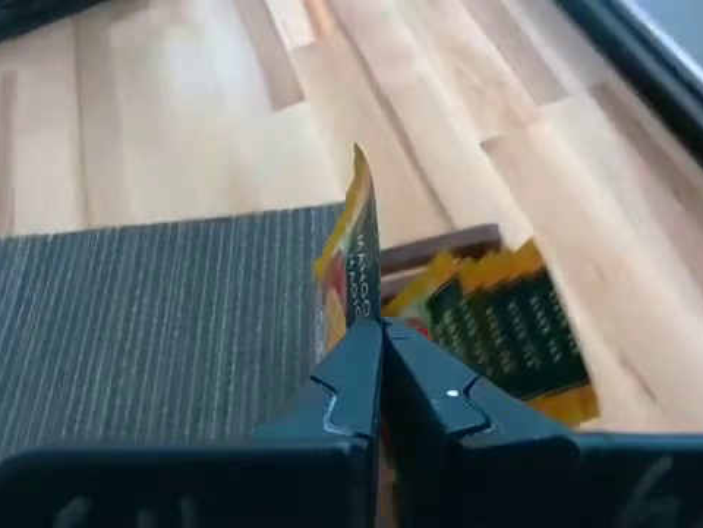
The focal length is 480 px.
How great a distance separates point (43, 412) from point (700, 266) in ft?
1.160

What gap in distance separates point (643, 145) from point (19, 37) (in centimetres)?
50.2

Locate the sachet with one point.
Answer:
[352, 279]

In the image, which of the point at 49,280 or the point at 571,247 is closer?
the point at 571,247

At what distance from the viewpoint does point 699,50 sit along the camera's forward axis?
0.292 meters

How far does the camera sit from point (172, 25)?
38.7cm

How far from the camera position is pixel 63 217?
31.7cm

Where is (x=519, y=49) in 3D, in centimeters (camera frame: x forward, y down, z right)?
(31.7, -14.2, 11.1)

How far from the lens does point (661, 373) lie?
8.67 inches

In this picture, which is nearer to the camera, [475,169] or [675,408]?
[675,408]

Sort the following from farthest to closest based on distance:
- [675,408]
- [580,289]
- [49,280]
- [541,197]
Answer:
[49,280], [541,197], [580,289], [675,408]

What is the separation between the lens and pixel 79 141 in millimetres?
346

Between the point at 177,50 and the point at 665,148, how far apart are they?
0.346 m

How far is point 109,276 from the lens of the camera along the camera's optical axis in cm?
29.1

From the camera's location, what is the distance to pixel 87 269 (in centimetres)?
29.5

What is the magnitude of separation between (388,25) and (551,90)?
127 millimetres

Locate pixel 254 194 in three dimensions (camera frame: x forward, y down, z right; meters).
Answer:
(0.300, -0.044, -0.061)

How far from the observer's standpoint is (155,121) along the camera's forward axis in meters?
0.343
